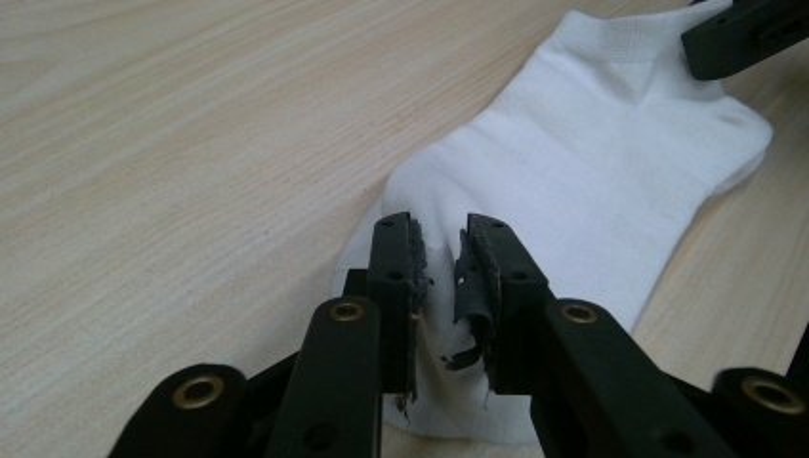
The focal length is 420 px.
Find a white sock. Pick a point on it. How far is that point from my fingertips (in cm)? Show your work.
Where the fingertips would meet: at (439, 256), depth ≈ 11.4 cm
White sock: at (590, 159), depth ≈ 15.2 cm
Forward = object depth - fingertip depth = 15.2 - 11.4 = 3.8 cm
Right of the fingertips ≈ 5.9 cm
Down from the fingertips ≈ -3.3 cm
Distance = sqrt(forward^2 + right^2 + down^2) = sqrt(3.8^2 + 5.9^2 + (-3.3)^2) = 7.8 cm
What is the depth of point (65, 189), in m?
0.121
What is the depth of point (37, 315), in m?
0.104
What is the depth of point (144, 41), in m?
0.152
